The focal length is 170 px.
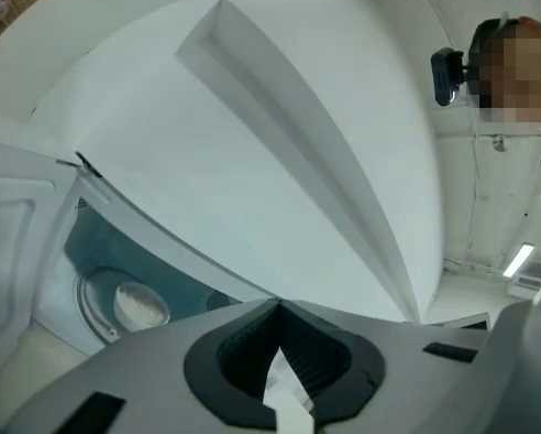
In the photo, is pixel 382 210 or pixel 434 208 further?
pixel 434 208

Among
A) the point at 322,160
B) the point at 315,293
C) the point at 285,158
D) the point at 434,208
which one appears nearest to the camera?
the point at 285,158

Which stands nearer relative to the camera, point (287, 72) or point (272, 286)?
point (287, 72)

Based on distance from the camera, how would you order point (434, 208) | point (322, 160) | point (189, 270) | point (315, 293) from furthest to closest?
point (434, 208) > point (315, 293) > point (322, 160) > point (189, 270)

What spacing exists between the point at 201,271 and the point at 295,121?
556 mm

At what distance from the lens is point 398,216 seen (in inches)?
28.24

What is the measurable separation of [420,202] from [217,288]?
1344 millimetres

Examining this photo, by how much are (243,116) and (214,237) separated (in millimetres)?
375

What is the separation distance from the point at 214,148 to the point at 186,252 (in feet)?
1.177

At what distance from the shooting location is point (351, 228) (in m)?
0.778

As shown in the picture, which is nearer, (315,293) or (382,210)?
(382,210)

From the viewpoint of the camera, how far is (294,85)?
399 mm

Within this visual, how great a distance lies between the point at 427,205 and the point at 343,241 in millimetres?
970

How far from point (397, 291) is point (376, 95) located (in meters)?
1.751

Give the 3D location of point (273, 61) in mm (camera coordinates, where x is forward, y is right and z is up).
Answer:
(359, 1, 434)

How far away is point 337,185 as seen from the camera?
2.242 feet

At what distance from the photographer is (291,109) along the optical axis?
0.491 metres

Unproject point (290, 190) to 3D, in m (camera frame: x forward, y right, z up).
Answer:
(0.573, 0.071, 0.095)

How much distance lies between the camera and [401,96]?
0.663m

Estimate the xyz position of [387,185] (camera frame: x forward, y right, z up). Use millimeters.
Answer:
(621, 512, 137)

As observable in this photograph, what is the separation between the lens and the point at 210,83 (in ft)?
1.299

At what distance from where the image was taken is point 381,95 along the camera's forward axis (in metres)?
0.550

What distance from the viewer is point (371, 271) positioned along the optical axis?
37.67 inches
